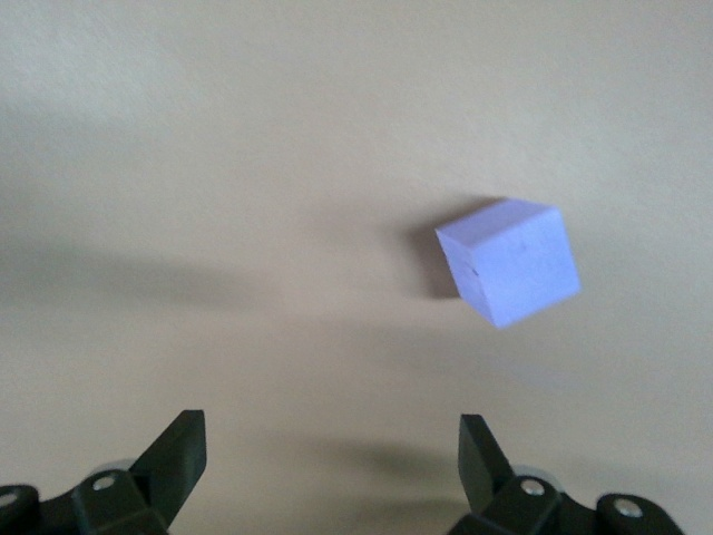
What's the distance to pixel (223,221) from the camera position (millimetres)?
287
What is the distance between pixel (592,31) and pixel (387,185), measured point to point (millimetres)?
173
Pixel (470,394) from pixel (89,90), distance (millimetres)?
341
